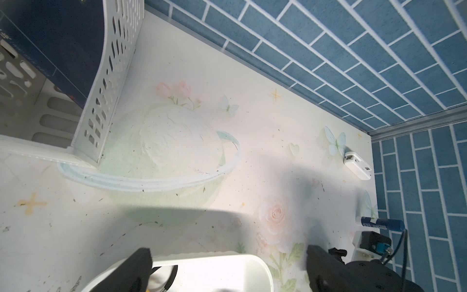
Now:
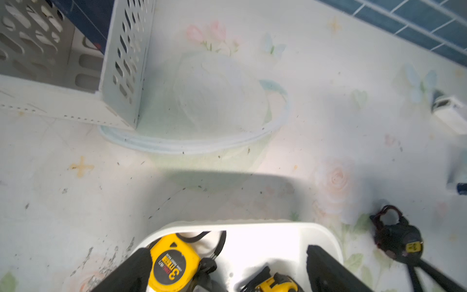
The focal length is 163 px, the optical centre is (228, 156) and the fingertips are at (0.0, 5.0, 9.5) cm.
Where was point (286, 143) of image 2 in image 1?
[236, 183]
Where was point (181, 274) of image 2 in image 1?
out of view
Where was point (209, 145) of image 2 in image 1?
[168, 184]
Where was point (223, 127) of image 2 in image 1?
[183, 168]
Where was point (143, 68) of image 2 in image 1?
[113, 114]
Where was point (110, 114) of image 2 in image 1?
[76, 159]
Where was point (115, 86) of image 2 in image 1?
[85, 138]
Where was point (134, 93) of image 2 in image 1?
[100, 137]
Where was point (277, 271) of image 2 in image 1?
out of view
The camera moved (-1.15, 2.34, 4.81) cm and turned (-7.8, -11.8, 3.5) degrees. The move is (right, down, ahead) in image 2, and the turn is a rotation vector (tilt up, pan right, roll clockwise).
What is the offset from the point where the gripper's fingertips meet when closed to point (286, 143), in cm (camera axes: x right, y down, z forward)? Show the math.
In image 1: (236, 183)
Lens distortion: small, but non-square pixels can throw off triangulation
Depth by eye ≈ 26.7 cm
Right of the camera = (x - centre x) * depth / focal length = (286 - 228) * 26.7 / 163 = 9.5 cm
Down from the camera = (y - centre y) * depth / focal length = (143 - 156) * 26.7 / 163 = -2.1 cm
From the fingertips = (right, down, depth) - fingertips = (9.5, -2.1, 26.7) - (0.0, 5.0, 9.5) = (9.5, -7.1, 17.2) cm
If I closed now, would that point be between the fingertips? no
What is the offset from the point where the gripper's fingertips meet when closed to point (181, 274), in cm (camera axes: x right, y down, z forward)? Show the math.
In image 1: out of view, so can't triangulate
Depth by eye ≈ 18.8 cm
Right of the camera ≈ -5.4 cm
Down from the camera ≈ 12.7 cm
From the fingertips = (right, down, depth) - fingertips = (-5.4, 12.7, 18.8) - (0.0, 5.0, 9.5) = (-5.4, 7.7, 9.3) cm
If I closed now, would that point be between the fingertips? no
